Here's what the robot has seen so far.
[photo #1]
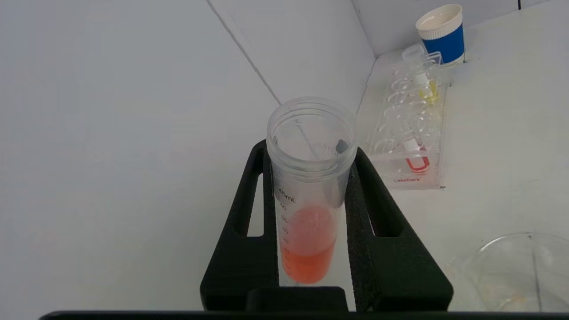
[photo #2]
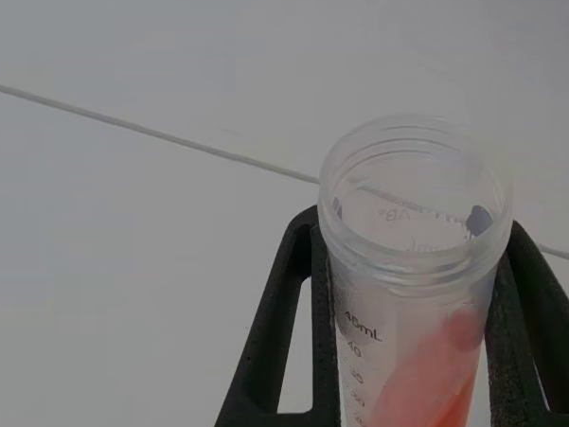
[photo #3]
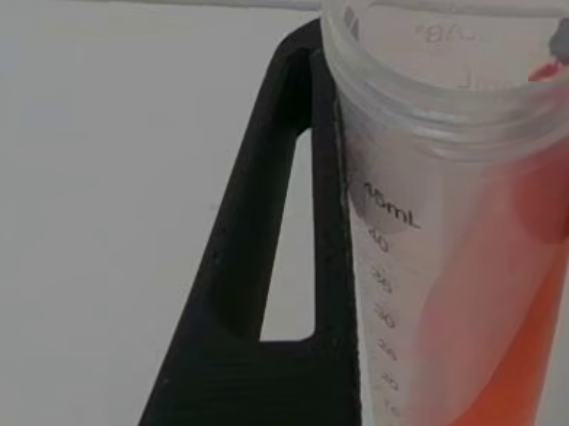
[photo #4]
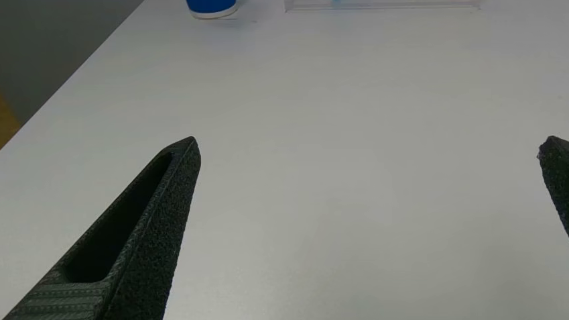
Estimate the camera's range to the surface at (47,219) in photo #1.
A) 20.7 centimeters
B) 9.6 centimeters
A

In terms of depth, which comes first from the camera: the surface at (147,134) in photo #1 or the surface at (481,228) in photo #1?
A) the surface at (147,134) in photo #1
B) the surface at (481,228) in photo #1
A

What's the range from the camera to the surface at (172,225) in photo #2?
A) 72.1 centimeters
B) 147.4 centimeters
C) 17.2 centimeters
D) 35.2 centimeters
D

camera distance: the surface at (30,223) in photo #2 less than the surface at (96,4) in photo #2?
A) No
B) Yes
B

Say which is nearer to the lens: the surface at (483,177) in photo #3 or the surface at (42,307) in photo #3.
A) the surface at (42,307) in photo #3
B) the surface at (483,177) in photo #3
B

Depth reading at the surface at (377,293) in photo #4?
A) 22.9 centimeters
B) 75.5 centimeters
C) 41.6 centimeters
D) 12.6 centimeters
A

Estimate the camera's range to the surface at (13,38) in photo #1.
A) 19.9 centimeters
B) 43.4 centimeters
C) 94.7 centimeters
A

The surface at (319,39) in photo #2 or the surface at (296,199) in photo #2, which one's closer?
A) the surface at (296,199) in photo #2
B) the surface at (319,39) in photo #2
A

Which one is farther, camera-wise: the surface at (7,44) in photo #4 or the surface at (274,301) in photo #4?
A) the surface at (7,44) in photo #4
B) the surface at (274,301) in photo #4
A

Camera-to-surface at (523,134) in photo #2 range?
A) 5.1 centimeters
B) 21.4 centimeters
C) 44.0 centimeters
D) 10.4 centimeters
C

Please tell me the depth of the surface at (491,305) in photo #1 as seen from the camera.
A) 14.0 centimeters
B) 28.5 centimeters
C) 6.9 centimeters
B

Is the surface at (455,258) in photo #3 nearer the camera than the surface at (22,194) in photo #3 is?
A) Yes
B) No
A

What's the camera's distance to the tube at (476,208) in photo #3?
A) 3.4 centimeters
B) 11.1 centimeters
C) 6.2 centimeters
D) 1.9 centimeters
B

